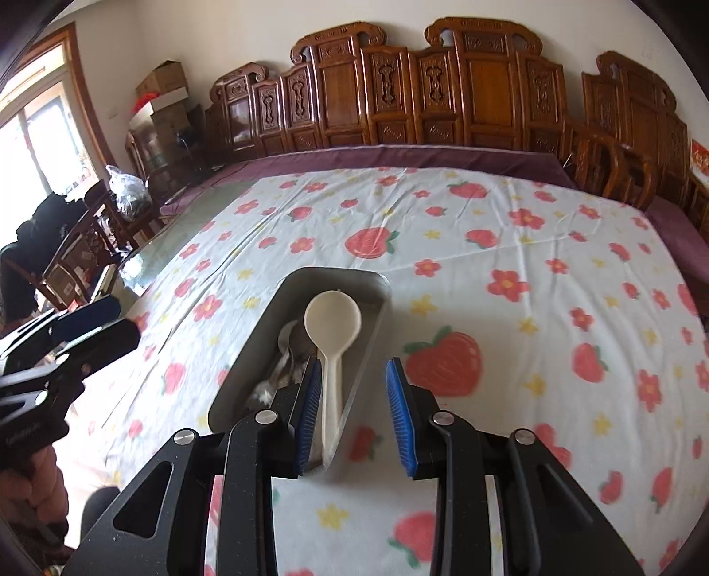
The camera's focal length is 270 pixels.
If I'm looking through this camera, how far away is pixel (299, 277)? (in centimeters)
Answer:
31.3 cm.
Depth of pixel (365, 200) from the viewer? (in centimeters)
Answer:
51.1 cm.
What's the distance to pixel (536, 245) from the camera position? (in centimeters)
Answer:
34.2 cm.
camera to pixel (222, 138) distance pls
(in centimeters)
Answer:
146.0 cm.
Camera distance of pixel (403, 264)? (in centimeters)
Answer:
36.3 cm.
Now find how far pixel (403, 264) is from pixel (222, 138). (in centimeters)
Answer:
178.4 cm.
